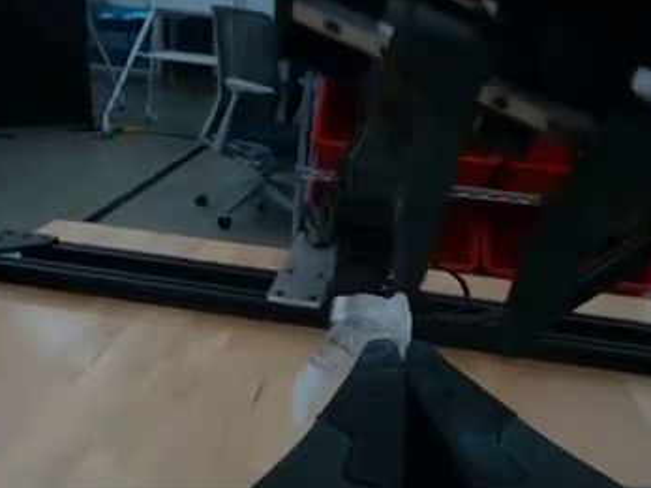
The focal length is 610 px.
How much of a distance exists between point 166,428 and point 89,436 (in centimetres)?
4.8

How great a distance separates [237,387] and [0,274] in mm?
280

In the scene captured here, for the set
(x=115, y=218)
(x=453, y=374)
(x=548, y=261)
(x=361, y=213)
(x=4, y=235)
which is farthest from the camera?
(x=115, y=218)

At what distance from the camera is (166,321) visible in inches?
21.24

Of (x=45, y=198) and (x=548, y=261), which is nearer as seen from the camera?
(x=548, y=261)

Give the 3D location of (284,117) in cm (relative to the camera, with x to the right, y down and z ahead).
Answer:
(-20.4, -62.3, 303.0)

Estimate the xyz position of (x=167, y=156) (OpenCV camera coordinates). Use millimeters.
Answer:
(-1064, -586, 4149)

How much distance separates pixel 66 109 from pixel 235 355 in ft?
14.541

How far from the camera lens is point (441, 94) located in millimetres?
185

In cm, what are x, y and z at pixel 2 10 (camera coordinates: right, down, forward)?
(-205.2, -148.3, 393.4)

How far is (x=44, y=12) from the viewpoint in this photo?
4110mm

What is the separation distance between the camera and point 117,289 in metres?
0.570

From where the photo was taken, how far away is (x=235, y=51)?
3092 mm

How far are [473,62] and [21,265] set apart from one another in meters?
0.523

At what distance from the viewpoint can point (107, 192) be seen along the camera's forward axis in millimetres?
3340

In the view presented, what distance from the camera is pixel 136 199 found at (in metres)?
3.236

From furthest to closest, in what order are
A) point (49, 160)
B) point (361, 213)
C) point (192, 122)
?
point (192, 122) > point (49, 160) > point (361, 213)

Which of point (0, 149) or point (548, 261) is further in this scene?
point (0, 149)

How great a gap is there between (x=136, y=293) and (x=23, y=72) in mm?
4174

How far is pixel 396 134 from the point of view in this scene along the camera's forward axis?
203 millimetres

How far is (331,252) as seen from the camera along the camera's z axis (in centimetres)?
67.2

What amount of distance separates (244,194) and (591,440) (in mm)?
3102

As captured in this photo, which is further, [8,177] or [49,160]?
[49,160]
